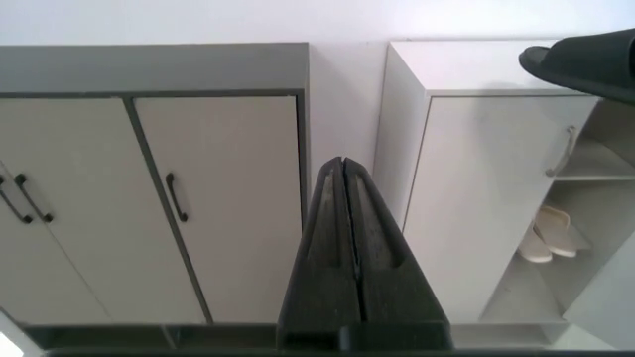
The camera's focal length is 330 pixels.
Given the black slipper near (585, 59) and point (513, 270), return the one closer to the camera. the black slipper near (585, 59)
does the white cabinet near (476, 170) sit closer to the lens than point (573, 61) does no
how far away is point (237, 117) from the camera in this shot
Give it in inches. approximately 18.7 in
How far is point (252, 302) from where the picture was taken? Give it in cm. approximately 76.1 cm
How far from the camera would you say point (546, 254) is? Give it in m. approximately 0.714 m
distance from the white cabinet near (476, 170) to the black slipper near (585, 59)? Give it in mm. approximately 264 mm
